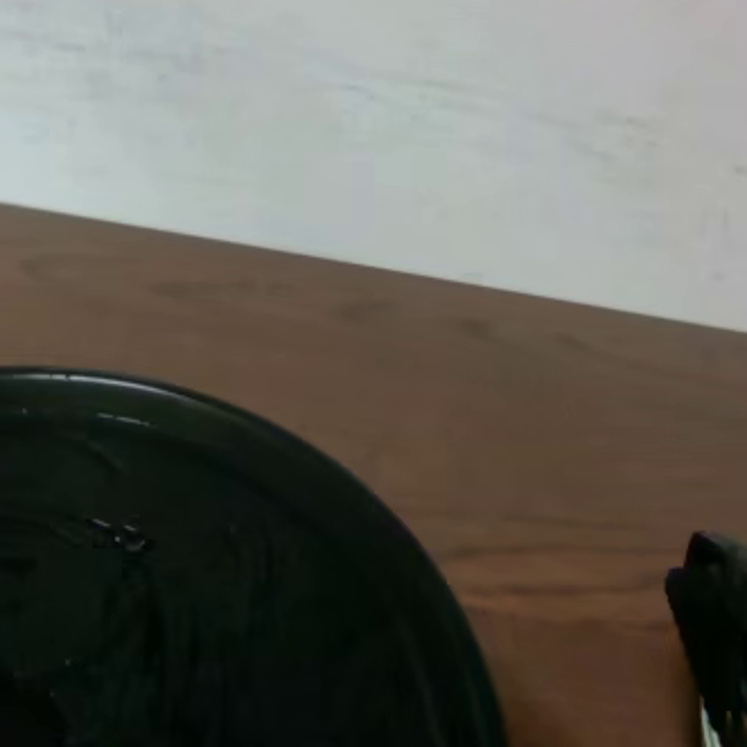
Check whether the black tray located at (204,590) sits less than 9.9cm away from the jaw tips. Nope
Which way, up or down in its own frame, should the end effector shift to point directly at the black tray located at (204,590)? Down
